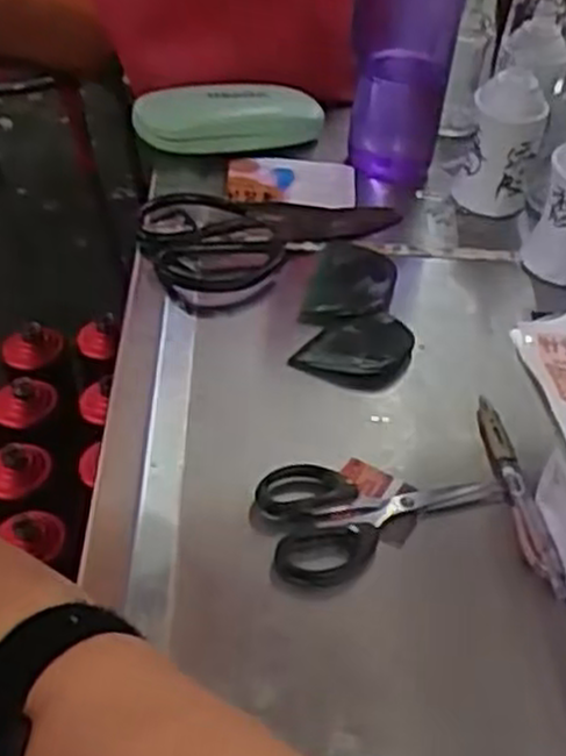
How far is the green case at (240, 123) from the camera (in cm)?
73.2
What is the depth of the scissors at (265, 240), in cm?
65.7
